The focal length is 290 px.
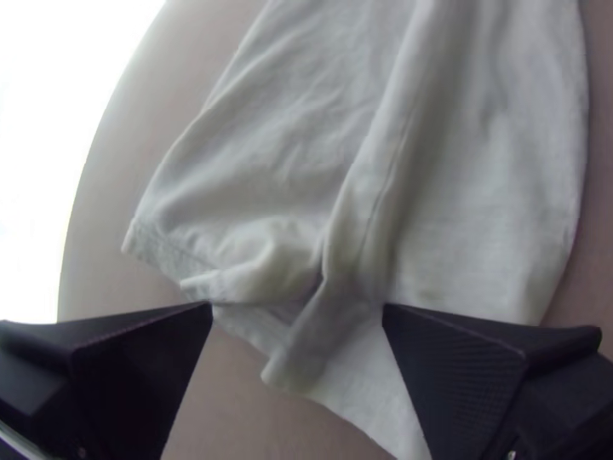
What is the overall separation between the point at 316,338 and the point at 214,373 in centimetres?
8.0

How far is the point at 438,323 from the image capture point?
0.071 metres

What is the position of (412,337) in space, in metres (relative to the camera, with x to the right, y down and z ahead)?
(0.034, 0.034, 0.085)

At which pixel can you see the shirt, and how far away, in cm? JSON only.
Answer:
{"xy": [471, 195], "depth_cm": 10.7}

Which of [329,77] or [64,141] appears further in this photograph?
[64,141]

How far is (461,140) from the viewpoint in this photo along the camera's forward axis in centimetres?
11.3

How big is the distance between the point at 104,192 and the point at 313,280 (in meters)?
0.234

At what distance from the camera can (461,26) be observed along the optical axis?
111mm

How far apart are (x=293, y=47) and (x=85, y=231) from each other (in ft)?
0.862

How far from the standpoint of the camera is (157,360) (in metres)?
0.068

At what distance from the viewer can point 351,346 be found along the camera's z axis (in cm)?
11.6

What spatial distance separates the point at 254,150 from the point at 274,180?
2.0 cm

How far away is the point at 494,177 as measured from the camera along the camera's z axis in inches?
4.08

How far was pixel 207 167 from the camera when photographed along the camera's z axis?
0.148 meters

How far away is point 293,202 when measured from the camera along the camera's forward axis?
5.35 inches

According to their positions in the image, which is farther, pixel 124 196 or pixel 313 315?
pixel 124 196

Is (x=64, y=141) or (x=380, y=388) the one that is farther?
(x=64, y=141)

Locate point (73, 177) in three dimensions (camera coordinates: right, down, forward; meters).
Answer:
(-0.297, -0.069, 0.285)
